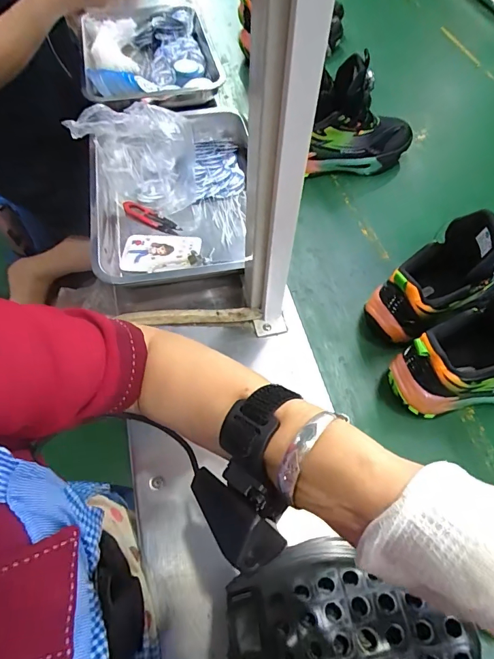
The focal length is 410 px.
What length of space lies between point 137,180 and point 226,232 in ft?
0.563

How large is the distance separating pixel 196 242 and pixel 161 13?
58.7cm

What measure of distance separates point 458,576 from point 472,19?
1.449 metres

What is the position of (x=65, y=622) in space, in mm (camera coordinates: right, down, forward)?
(-96, 154, 217)

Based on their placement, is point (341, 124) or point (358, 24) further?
point (358, 24)

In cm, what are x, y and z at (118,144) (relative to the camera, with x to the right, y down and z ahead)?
(-20.1, -28.9, 64.3)

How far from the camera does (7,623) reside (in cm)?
18.9

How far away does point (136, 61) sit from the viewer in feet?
2.782

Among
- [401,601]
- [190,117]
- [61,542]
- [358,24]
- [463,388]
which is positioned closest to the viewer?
[61,542]

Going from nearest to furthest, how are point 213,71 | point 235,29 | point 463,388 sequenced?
1. point 463,388
2. point 213,71
3. point 235,29

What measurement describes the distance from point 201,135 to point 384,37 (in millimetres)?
852

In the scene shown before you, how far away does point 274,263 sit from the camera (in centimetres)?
46.7

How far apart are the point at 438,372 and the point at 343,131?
45.0 centimetres

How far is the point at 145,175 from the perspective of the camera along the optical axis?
669 millimetres

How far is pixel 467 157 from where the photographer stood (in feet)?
3.411

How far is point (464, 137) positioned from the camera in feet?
3.504

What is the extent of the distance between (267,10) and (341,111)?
0.410 metres

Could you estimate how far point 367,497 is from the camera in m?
0.185

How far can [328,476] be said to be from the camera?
0.660 feet

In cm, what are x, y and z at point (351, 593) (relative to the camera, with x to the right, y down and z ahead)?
(6.6, 16.6, 25.8)

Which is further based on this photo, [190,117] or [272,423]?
[190,117]

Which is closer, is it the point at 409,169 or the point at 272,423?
the point at 272,423

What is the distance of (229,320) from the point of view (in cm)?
54.1
